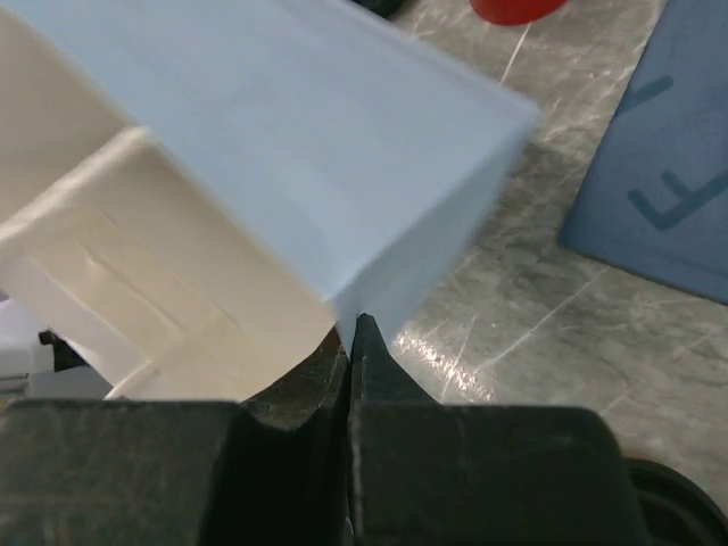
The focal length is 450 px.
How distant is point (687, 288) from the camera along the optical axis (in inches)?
11.92

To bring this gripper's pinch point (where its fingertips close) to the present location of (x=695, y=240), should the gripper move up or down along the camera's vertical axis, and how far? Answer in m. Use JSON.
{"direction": "up", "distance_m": 0.039}

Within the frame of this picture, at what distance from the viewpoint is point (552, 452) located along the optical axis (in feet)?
0.104

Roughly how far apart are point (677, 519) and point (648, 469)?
24 millimetres

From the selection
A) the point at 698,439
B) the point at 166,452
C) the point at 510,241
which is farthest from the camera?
the point at 510,241

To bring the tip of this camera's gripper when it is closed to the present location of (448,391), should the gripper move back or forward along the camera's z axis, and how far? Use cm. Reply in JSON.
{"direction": "forward", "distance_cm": 23.1}

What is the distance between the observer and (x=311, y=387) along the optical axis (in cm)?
8.7

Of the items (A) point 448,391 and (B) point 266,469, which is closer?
(B) point 266,469

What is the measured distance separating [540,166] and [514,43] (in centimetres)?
11.6

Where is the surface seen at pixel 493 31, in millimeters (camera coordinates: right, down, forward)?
(108, -215, 399)

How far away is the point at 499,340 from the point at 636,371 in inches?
3.87

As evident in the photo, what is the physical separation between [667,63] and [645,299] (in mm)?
172

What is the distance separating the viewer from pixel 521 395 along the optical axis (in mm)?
352

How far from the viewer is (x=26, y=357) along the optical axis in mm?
404

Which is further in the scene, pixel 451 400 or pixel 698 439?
pixel 451 400

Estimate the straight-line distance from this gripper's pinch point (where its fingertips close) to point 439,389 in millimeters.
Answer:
257

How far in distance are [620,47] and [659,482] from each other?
31.1 centimetres

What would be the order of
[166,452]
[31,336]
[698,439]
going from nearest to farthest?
[166,452], [698,439], [31,336]

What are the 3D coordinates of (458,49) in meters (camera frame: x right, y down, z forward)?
(0.080, -0.206, 0.413)

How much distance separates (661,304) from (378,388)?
305 mm

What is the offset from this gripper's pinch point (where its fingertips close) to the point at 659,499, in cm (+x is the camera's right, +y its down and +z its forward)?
(14.8, 9.6, 7.1)

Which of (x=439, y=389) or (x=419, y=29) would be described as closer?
(x=439, y=389)

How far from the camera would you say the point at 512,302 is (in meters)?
0.364

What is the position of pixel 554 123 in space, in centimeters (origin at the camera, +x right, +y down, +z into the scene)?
(14.9, -12.1, 36.4)

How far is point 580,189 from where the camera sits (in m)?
0.341

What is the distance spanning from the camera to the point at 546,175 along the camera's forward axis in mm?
362

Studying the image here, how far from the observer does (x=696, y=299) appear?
30.4 centimetres
